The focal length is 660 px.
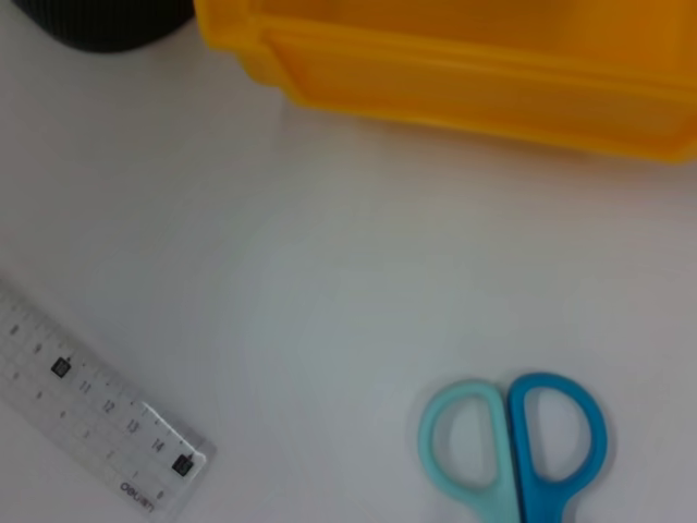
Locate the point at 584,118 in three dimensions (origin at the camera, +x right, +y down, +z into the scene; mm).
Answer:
(57, -36, 167)

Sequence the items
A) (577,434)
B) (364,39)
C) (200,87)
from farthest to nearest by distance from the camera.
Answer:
(200,87), (577,434), (364,39)

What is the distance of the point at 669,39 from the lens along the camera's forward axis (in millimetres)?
211

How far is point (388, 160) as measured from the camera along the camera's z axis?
0.214 m

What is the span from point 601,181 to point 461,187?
4.3 cm

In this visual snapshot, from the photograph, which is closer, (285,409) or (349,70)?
(349,70)

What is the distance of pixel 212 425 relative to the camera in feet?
0.675

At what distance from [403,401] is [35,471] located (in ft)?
0.388

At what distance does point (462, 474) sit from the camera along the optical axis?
0.195 meters

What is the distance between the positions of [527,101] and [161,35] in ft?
0.439

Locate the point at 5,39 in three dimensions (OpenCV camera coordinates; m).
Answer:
(-0.126, -0.081, 0.240)

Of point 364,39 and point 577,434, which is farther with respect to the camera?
point 577,434

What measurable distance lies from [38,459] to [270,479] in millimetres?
75

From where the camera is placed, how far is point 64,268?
22.1 cm

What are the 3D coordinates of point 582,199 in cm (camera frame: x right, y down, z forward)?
(7.0, -1.9, 20.4)

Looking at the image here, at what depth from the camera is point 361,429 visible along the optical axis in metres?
0.200

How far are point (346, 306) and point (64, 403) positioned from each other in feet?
0.312

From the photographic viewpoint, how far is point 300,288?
210 millimetres

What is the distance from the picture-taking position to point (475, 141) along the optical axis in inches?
8.34

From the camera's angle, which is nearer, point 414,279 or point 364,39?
point 364,39

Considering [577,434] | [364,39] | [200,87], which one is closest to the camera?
[364,39]

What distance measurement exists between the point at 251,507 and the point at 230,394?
34 mm

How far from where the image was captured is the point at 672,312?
0.641ft
